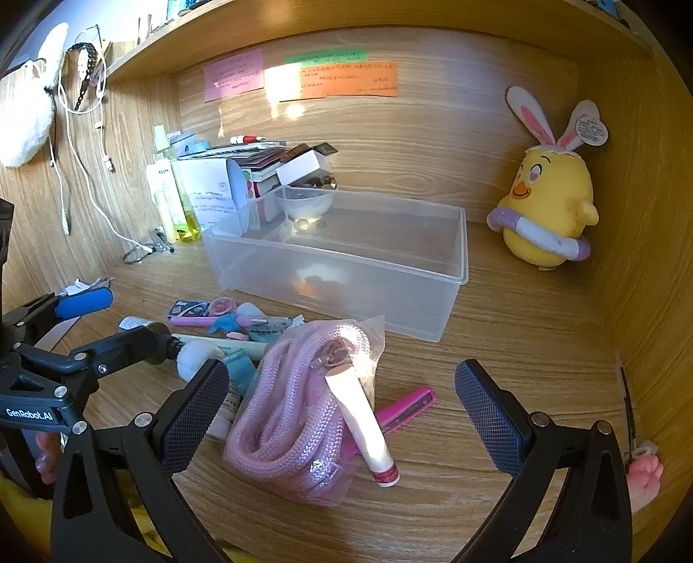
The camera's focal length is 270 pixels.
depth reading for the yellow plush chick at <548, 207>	9.6 inches.
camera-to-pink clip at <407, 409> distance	6.7 inches.
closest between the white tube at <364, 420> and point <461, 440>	The white tube at <364, 420>.
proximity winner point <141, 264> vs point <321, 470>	Point <321, 470>.
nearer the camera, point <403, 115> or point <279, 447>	Point <279, 447>.
